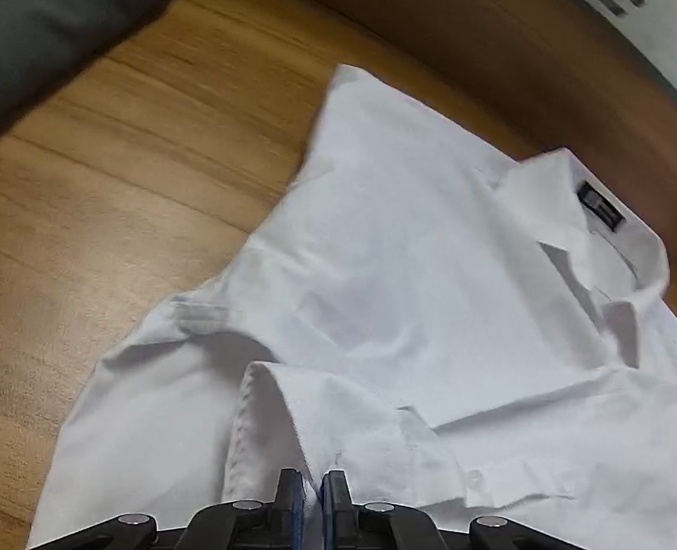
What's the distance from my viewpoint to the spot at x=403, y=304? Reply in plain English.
It's about 24.8 cm away.
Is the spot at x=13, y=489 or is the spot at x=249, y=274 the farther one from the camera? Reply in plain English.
That's the spot at x=249, y=274.
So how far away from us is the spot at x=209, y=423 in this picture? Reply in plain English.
Estimated at 17.7 cm.
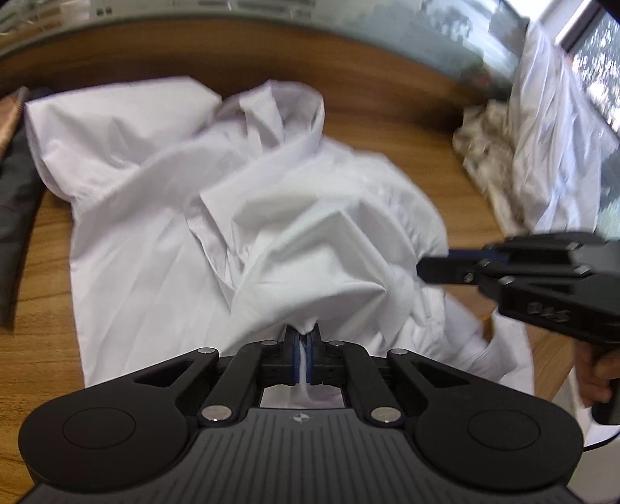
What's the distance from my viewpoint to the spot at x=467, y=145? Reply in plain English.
It's about 50.3 cm away.
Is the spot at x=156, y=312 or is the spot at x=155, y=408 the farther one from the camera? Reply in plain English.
That's the spot at x=156, y=312.
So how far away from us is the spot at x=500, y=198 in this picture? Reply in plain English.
Estimated at 48.5 cm.
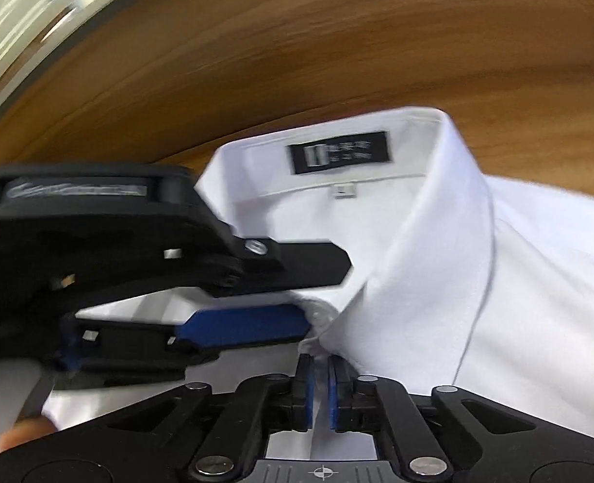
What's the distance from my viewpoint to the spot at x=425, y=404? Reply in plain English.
It's about 7.8 cm away.
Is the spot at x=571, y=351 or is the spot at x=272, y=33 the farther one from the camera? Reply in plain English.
That's the spot at x=272, y=33.
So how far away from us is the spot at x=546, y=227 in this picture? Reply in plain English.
Estimated at 12.2 cm.
